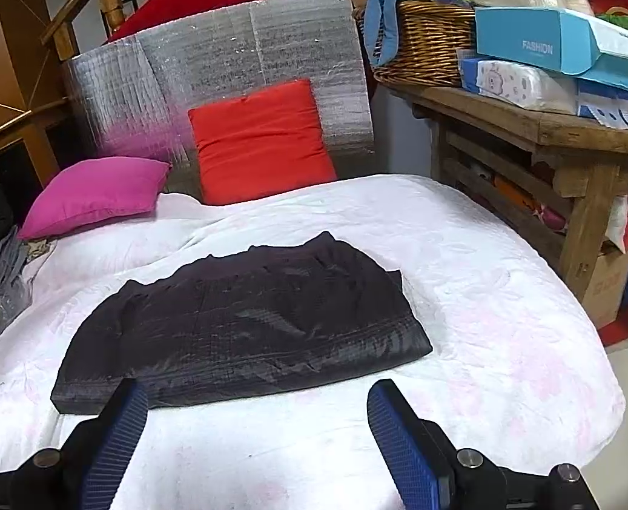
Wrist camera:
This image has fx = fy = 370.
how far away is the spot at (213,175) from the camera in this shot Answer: Around 42.2 inches.
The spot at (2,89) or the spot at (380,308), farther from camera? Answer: The spot at (2,89).
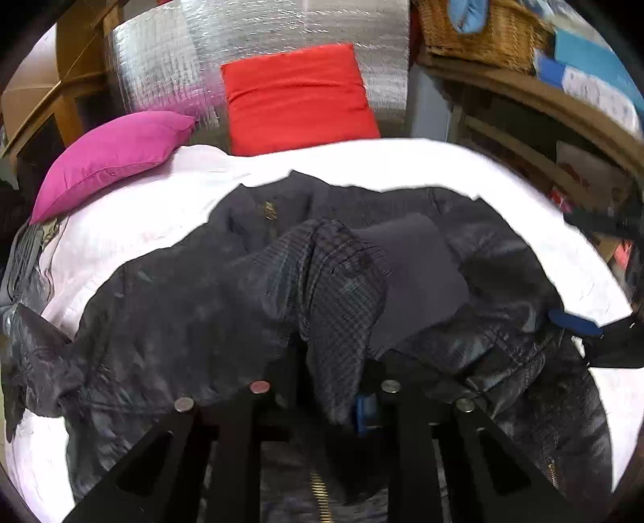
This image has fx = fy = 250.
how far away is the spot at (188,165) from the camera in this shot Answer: Around 13.3 inches.
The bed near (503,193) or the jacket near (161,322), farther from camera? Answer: The bed.
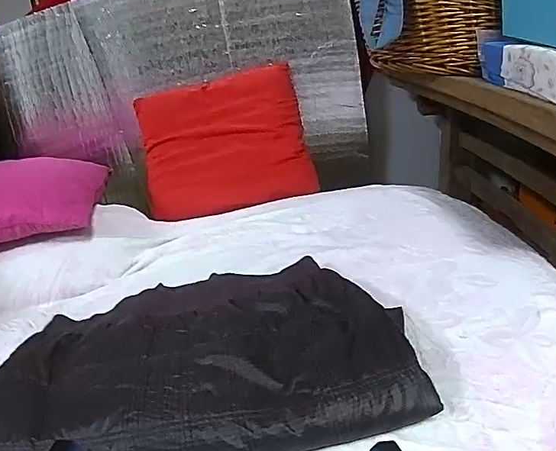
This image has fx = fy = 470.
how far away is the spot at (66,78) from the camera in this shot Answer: Around 45.6 inches.
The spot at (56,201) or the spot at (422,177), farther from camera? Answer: The spot at (422,177).
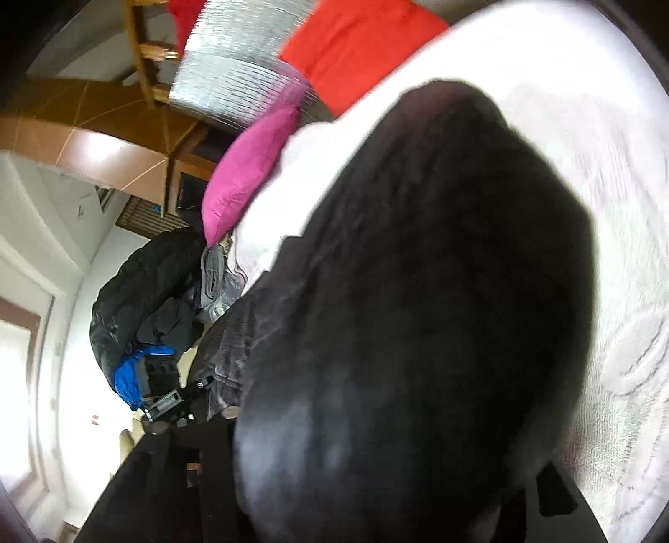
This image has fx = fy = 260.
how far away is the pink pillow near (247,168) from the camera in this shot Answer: Around 20.1 inches.
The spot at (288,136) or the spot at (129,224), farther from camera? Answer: The spot at (129,224).
